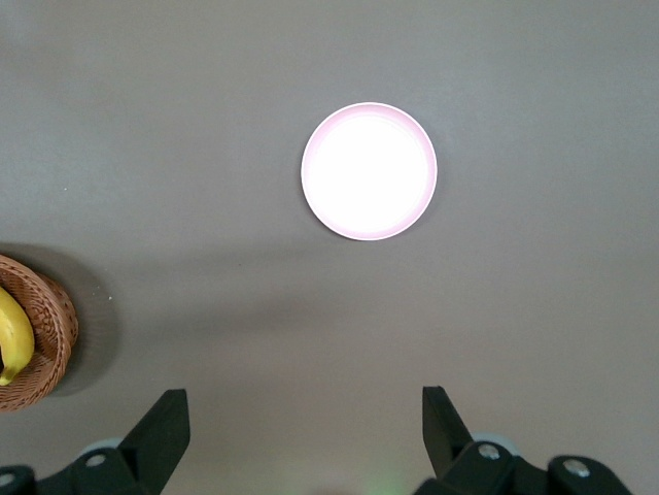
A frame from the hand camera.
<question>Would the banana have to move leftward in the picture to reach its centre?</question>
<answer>no</answer>
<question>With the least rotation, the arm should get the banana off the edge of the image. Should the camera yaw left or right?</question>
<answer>right</answer>
